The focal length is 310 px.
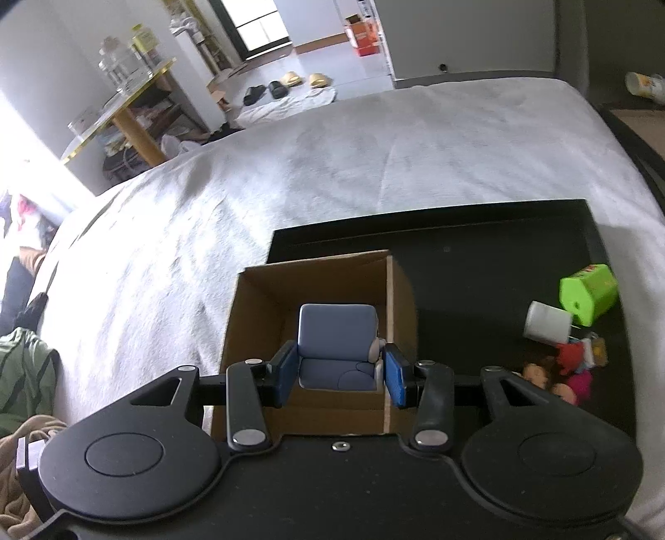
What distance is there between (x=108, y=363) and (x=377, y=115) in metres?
0.701

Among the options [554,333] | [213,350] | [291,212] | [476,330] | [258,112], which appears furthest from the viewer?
[258,112]

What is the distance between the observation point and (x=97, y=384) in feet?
1.400

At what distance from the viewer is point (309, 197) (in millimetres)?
477

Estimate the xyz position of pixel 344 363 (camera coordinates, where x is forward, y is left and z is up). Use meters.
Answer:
(0.128, -0.001, -0.037)

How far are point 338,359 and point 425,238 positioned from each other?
0.268m

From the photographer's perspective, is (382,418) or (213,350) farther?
(213,350)

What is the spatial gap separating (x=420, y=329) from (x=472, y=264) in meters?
0.096

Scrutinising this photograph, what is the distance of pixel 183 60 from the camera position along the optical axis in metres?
1.310

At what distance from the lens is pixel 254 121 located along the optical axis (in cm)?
160.8

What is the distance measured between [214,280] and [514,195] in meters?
0.451

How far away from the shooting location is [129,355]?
43.1 centimetres

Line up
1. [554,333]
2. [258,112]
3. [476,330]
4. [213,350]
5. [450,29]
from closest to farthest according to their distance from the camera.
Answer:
[554,333] → [476,330] → [213,350] → [450,29] → [258,112]

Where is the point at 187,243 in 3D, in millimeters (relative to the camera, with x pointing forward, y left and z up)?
(528, 287, 60)

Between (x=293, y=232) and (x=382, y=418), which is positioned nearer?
(x=382, y=418)

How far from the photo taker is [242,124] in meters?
1.640

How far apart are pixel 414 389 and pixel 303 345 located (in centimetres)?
5.6

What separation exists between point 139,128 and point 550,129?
1235 millimetres

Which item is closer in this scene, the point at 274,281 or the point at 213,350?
the point at 274,281

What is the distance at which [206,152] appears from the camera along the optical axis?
700 millimetres

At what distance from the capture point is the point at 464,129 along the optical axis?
45.6 cm

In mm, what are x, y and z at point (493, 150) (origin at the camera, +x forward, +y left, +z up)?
(414, -237, 193)

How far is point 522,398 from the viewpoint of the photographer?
7.2 cm
